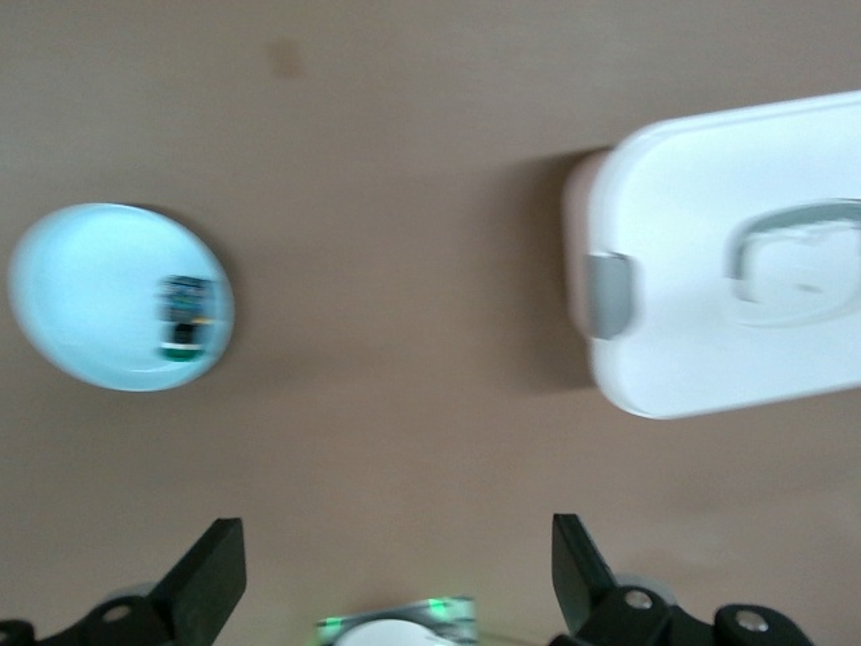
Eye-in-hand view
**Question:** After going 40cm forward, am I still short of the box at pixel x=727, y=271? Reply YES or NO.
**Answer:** NO.

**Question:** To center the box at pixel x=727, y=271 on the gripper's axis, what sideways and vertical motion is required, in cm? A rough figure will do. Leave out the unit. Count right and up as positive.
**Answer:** [23, 9]

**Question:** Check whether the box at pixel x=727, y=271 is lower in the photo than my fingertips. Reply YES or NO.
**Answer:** NO.

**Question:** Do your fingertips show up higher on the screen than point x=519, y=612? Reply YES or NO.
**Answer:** YES.

